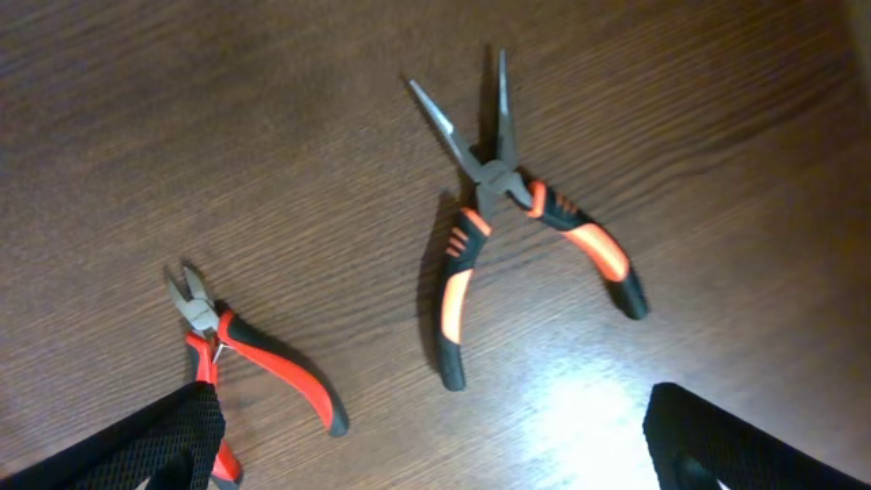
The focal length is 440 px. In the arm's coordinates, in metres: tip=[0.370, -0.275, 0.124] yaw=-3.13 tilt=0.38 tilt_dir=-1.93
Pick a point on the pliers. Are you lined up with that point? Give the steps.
Pliers: at (494, 176)
Going straight down, the gripper lands at: (394, 292)
Offset right in the image ≈ 0.047 m
Offset up in the image ≈ 0.058 m
Image right, in the arm's axes = (cos(yaw), sin(yaw)) = (cos(-3.13), sin(-3.13)) = (-1.000, -0.012)
Image up, in the arm's axes = (-sin(yaw), cos(yaw)) = (0.012, -1.000)
Move = offset right × image right + offset up × image up = 0.047 × (-1.000, -0.012) + 0.058 × (0.012, -1.000) = (-0.046, -0.059) m
New position = tip + move = (0.370, -0.275) + (-0.046, -0.059) = (0.324, -0.334) m
Distance to move = √((-0.046)² + (-0.059)²) = 0.075 m
Lined up (within 0.02 m)? 0.075 ≥ 0.02, so no
